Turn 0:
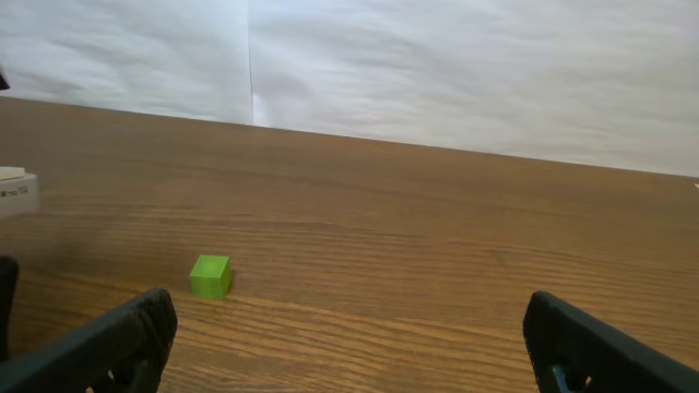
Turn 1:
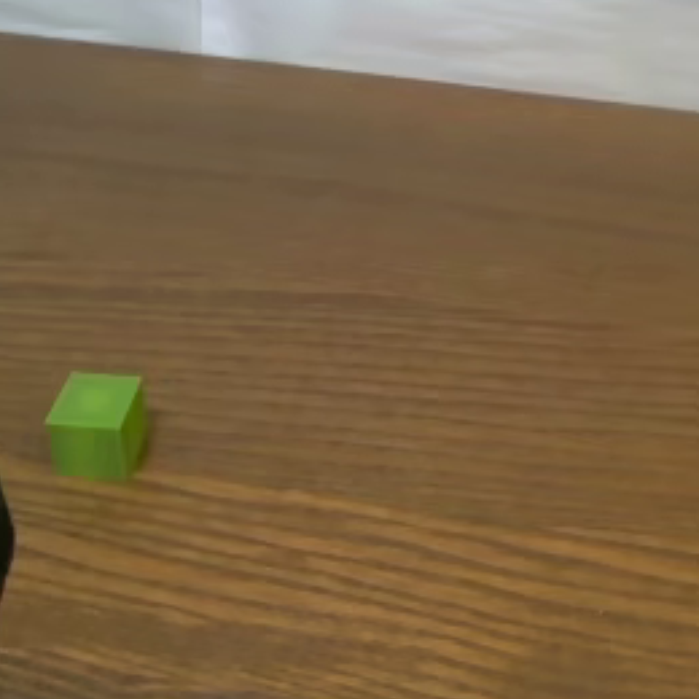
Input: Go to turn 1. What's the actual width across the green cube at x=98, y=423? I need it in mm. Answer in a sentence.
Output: The width across the green cube at x=98, y=423 works out to 33 mm.
